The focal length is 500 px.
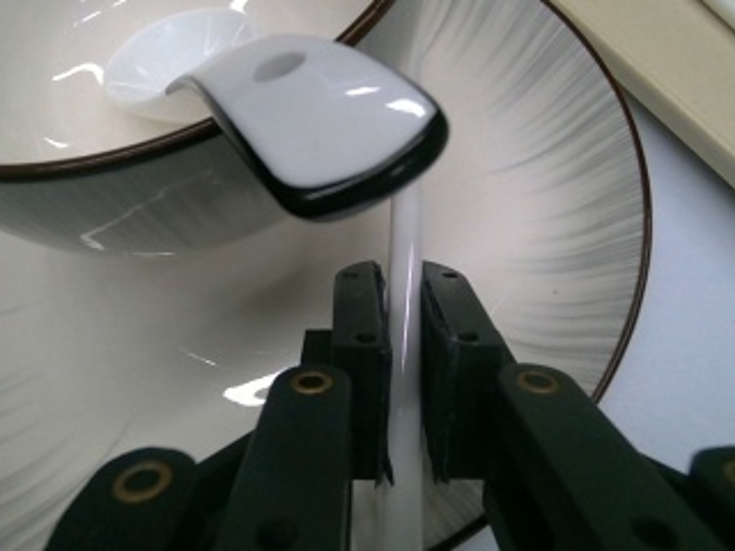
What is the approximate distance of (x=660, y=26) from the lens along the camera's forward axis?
6.43 inches

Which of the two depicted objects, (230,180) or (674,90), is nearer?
(230,180)

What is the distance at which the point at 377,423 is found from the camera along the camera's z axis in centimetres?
7.7

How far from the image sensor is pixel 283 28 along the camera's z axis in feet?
0.456

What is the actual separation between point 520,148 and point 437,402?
0.276 ft

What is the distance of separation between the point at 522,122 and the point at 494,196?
0.022 meters

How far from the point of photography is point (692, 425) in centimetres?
11.7

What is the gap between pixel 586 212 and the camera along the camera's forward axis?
4.63 inches

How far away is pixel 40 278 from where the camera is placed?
0.424ft

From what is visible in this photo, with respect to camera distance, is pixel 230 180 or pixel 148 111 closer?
pixel 230 180

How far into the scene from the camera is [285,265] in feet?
0.427

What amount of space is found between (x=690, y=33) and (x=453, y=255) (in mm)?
113

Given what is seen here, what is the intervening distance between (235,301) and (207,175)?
61mm

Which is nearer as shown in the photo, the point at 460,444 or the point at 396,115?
the point at 396,115

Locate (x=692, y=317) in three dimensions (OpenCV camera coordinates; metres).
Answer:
(0.081, 0.011, 0.127)

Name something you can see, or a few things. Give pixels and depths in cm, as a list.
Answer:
- white spoon (318, 127): 4.5 cm
- bowl (31, 196): 6.7 cm
- white chopstick (407, 345): 8.9 cm
- plate (559, 207): 12.5 cm

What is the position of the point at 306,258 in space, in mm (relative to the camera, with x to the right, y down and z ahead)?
(-16, -5, 131)

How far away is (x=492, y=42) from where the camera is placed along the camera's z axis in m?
0.142
